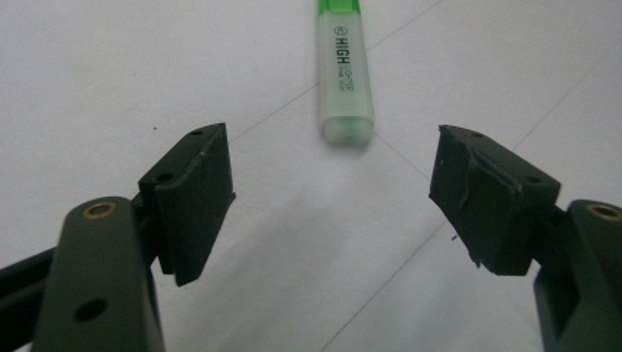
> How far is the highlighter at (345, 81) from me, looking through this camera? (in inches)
Approximately 6.1 inches.
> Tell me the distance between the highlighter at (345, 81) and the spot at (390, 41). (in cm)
approx 5.5 centimetres
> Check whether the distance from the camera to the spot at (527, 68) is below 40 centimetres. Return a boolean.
True
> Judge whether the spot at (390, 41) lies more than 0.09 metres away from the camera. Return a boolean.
True
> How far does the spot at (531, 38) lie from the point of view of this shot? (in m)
Maybe 0.188 metres.
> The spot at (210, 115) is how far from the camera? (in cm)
Around 16.0 centimetres.
